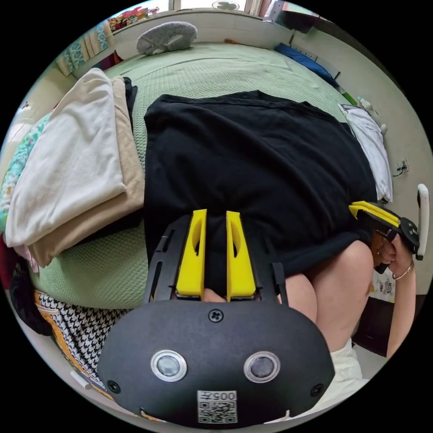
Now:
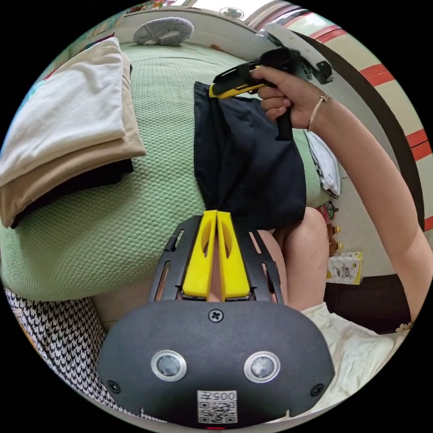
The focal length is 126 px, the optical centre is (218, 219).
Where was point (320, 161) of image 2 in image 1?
[371, 164]
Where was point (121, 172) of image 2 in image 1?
[137, 218]
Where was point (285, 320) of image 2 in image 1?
on the gripper
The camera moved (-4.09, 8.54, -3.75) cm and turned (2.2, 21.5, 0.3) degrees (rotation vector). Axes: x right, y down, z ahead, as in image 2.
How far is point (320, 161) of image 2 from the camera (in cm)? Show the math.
Match in image 1: (371, 164)
Lens distortion: too large to triangulate
Depth by eye ~ 47.9 cm
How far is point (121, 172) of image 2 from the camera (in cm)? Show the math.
Match in image 1: (137, 218)
Lens distortion: too large to triangulate
Depth by eye ~ 16.8 cm
